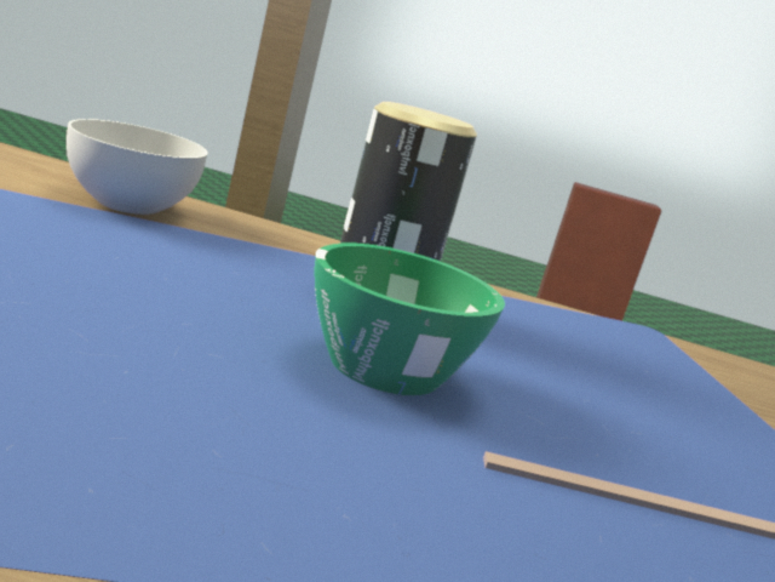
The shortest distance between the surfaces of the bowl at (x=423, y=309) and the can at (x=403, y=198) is 41 mm.
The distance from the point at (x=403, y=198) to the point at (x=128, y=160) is 188 mm.
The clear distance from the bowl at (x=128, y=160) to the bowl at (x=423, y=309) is 174 mm.
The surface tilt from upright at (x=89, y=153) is 5 degrees.
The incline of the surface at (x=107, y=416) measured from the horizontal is 0 degrees.
